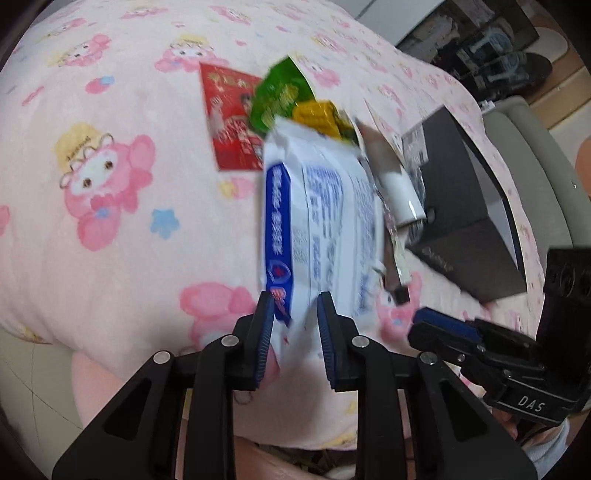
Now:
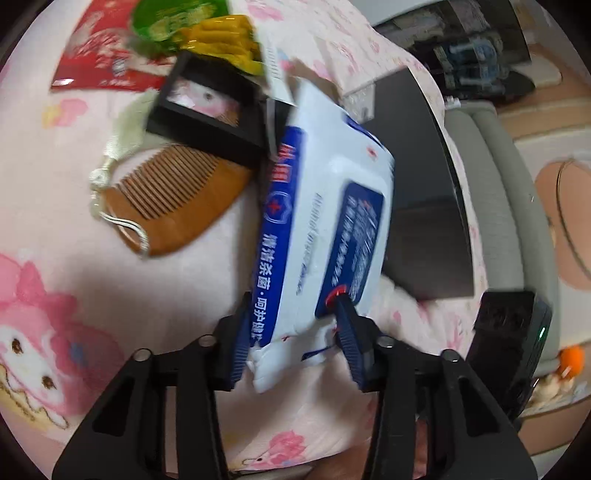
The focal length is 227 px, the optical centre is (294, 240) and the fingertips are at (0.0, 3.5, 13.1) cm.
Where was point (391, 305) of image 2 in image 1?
[459, 306]
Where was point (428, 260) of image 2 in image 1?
[483, 266]
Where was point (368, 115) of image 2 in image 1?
[424, 158]
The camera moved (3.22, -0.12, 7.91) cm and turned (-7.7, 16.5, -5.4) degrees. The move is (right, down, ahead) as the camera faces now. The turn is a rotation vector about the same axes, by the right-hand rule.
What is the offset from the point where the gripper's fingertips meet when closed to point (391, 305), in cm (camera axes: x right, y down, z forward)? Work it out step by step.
Same point in image 1: (459, 306)
Lens distortion: too large to triangulate
Depth by eye ≈ 24.8 cm
Right of the camera ≈ 11.7 cm
Down from the camera ≈ 7.9 cm
Offset = (right, down, depth) - fingertips = (11.7, 7.9, 24.8) - (0.0, 3.5, 13.1) = (11.7, 4.4, 11.7) cm
Between the fingers? no
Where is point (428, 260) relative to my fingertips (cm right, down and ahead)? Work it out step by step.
Same point in image 1: (483, 266)
Lens distortion: too large to triangulate
Depth by eye ≈ 20.5 cm
Right of the camera ≈ 13.9 cm
Down from the camera ≈ 2.1 cm
Offset = (right, down, depth) - fingertips = (13.9, 2.1, 20.5) - (0.0, 3.5, 13.1) = (13.9, -1.4, 7.4) cm
Between the fingers? no
